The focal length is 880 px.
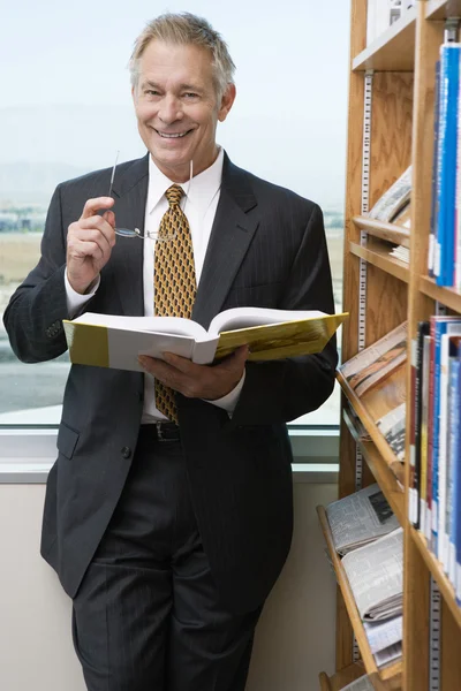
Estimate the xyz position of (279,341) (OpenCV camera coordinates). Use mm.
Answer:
(85, -7, 1531)

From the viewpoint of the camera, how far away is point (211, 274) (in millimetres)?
1834

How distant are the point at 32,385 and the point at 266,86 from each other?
1.06m

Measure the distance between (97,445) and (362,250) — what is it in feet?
2.32

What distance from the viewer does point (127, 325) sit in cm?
139

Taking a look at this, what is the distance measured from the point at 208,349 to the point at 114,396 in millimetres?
507

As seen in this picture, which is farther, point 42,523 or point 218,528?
point 42,523

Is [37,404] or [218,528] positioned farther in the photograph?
[37,404]

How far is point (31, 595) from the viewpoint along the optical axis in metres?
2.31

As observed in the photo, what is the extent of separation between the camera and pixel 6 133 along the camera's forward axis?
2.43 metres

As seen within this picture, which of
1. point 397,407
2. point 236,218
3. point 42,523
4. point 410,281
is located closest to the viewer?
point 410,281

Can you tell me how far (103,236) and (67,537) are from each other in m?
0.70

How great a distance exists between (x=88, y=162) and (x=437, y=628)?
1.61m

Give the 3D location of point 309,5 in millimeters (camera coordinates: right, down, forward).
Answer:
(212, -917, 2381)

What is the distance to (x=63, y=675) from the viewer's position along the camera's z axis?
236 cm

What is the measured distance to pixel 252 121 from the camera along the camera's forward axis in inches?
95.2

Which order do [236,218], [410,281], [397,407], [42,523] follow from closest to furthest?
1. [410,281]
2. [397,407]
3. [236,218]
4. [42,523]

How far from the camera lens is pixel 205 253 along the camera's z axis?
6.11 ft

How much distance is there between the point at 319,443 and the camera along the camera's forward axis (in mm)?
2438

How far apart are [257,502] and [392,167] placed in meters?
0.83

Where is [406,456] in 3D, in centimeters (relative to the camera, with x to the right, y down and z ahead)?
(27, 17, 136)

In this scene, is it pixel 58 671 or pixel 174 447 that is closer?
pixel 174 447

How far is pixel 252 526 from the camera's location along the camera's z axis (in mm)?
1911
